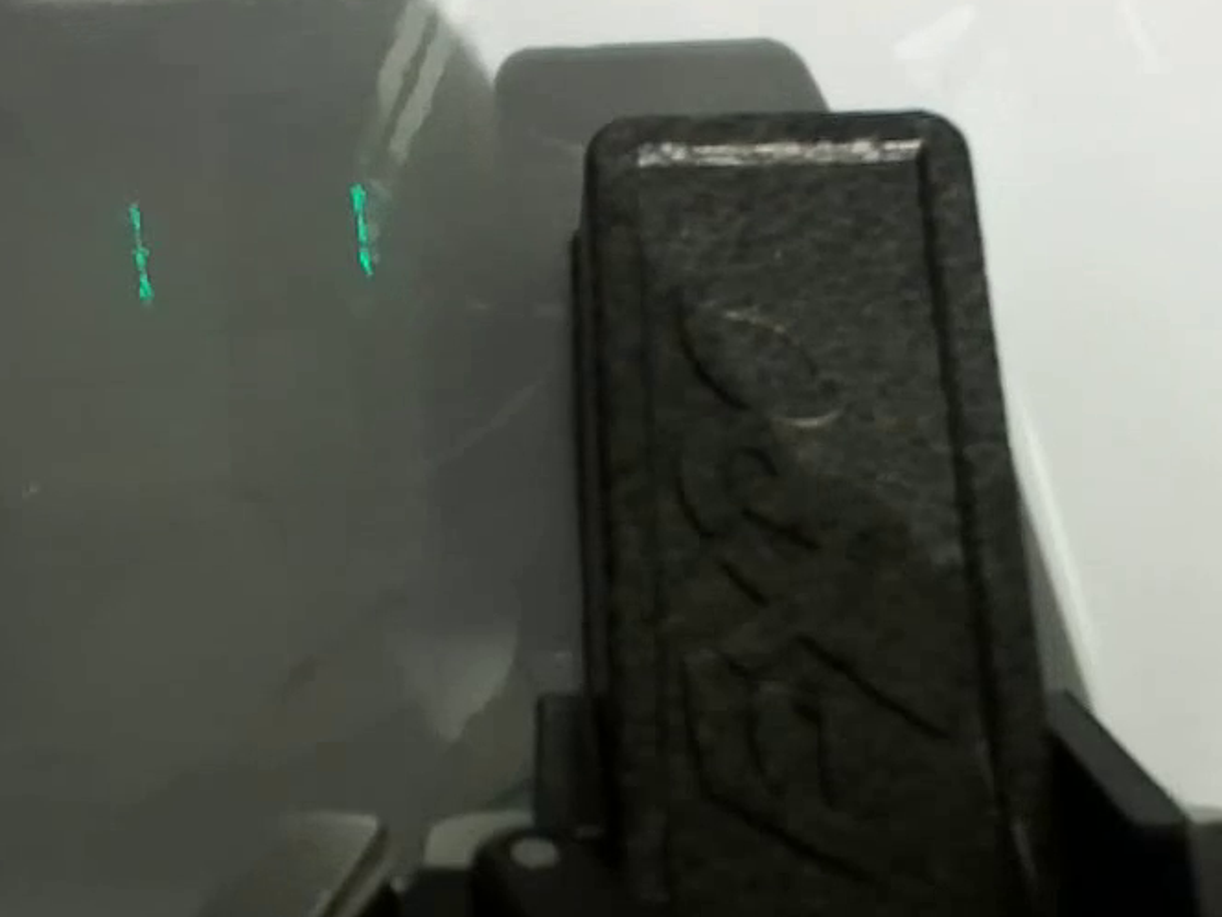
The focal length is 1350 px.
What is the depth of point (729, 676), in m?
0.15
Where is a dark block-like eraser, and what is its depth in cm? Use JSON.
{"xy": [814, 650], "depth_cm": 15.1}
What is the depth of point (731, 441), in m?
0.15
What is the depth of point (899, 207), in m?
0.16
